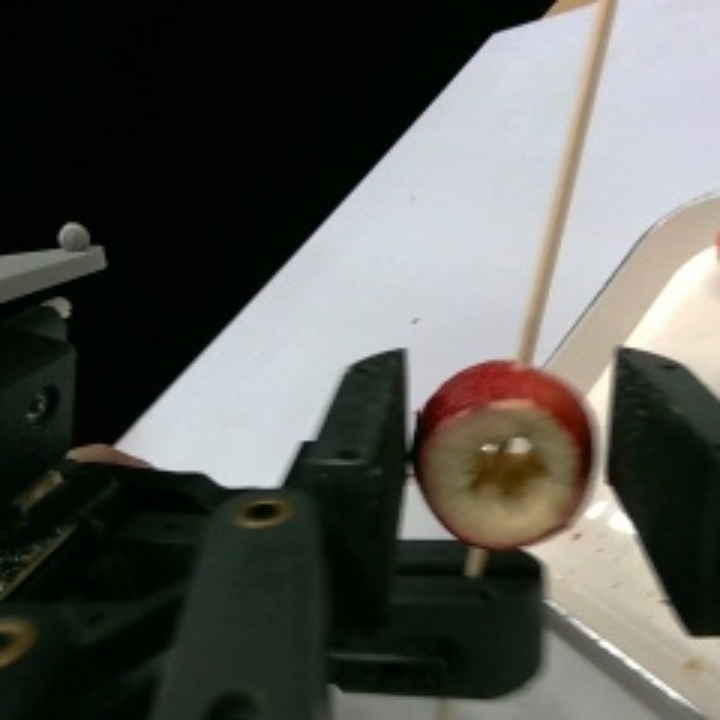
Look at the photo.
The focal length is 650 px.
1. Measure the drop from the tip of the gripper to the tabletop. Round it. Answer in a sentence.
The tool tip's height over the tabletop is 9 cm.
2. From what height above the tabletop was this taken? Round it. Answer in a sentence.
The camera is 16 cm above the tabletop.
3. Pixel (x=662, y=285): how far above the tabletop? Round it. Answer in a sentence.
Relative to the tabletop, the height of pixel (x=662, y=285) is 0 cm.
